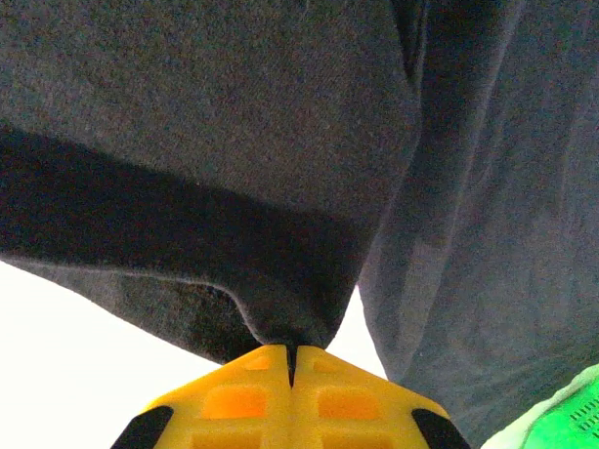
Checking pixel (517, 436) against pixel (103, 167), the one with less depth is pixel (103, 167).
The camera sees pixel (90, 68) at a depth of 8 centimeters.
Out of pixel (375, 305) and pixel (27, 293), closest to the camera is pixel (27, 293).
